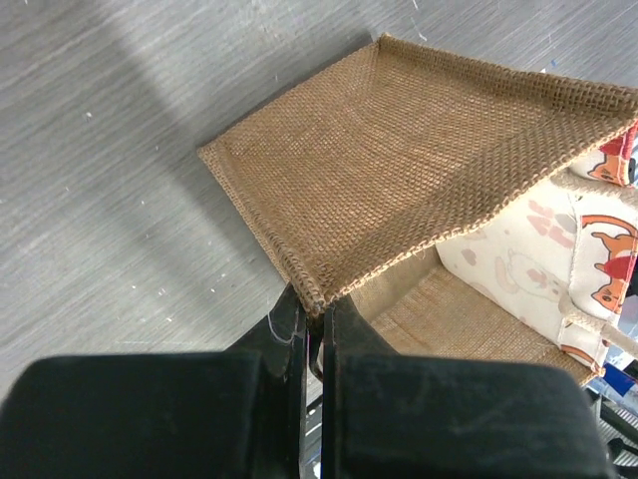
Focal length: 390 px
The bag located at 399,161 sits 159mm from the camera.
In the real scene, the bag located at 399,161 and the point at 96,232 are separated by 172mm, point to point.
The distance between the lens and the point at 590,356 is 229mm.
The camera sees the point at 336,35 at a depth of 236mm.
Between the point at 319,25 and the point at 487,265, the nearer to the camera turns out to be the point at 319,25.
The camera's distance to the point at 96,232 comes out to 219mm.
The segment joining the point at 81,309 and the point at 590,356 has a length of 306mm.
